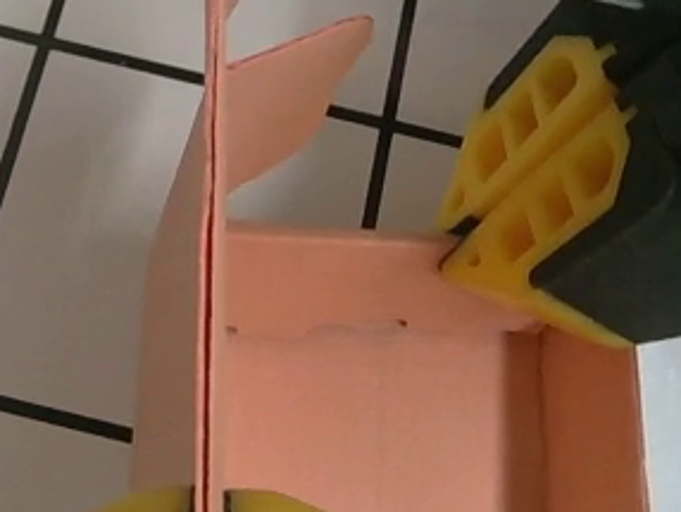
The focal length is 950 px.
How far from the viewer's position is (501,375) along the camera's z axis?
10.17 inches

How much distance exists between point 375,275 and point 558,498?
7.7cm

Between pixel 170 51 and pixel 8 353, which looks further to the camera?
pixel 170 51

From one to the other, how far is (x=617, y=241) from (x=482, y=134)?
0.170ft

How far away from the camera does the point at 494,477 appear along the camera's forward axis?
251mm

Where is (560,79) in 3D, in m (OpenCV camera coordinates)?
(0.044, -0.036, 0.198)

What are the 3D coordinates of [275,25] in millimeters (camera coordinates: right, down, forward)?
(-19, -67, 271)

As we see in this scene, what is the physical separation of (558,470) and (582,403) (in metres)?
0.018

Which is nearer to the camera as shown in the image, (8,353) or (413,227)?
(8,353)

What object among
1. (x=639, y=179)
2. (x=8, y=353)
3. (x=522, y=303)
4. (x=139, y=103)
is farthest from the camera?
(x=139, y=103)

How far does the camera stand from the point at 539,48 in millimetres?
203

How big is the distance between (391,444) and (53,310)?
93mm

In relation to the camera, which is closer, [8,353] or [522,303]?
[522,303]

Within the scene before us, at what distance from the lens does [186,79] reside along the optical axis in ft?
0.858

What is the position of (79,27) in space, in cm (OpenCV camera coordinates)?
(-7.4, -6.5, 25.9)

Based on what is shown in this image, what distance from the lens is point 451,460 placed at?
0.250 meters

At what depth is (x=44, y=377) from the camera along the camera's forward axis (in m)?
0.236

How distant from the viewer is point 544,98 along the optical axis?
0.644 feet

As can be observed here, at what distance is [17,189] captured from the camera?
9.63 inches

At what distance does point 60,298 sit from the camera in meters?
0.241

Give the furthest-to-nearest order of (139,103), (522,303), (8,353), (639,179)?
(139,103) → (8,353) → (522,303) → (639,179)

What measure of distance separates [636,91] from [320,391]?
0.112 m

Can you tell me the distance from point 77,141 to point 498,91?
113 millimetres
